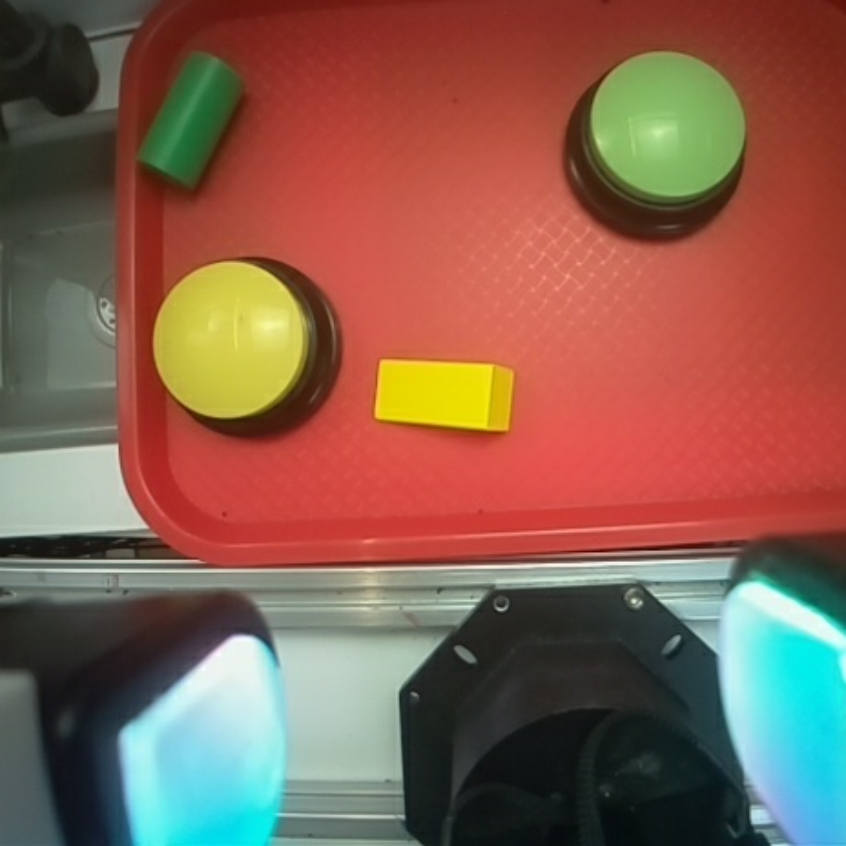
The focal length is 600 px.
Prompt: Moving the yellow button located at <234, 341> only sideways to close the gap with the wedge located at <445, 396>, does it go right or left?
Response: right

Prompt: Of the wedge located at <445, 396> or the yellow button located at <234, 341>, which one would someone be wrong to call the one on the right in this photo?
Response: the yellow button

